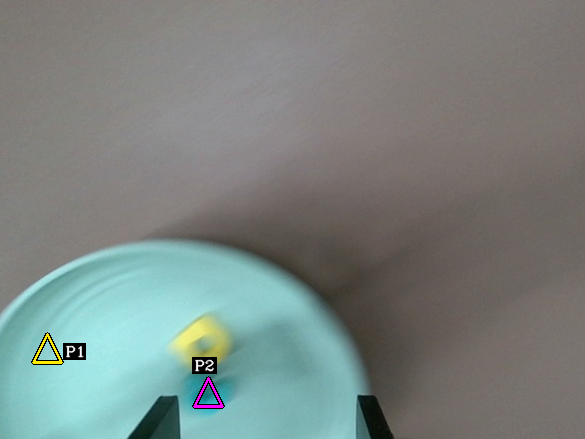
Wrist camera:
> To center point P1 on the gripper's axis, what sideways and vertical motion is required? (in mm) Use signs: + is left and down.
(115, -12)
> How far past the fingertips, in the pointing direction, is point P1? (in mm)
44
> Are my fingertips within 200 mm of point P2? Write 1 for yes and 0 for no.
1
